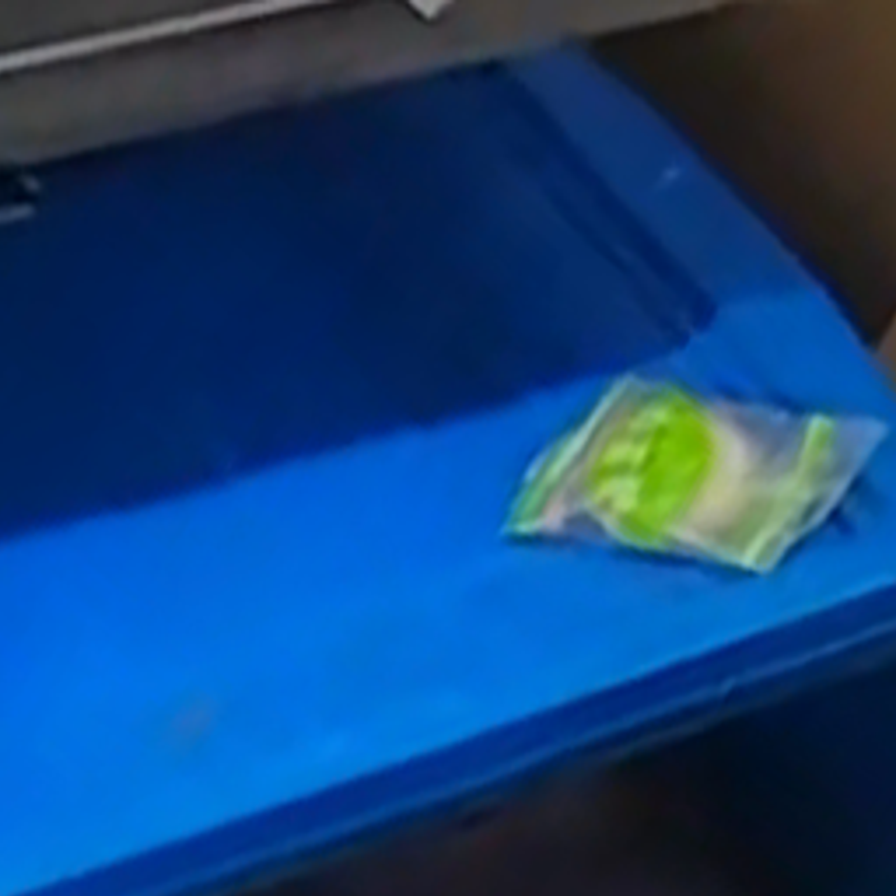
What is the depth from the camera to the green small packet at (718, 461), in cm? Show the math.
Edges: (505, 532), (885, 426)
Real size across the view ≈ 11.9 cm
Size in the image = √((885 − 505)² + (532 − 426)²) = 395 px
Focal length ≈ 2420 px
Distance = focal length × real size ÷ size in the image = 2420 × 11.9 ÷ 395 = 72.9 cm
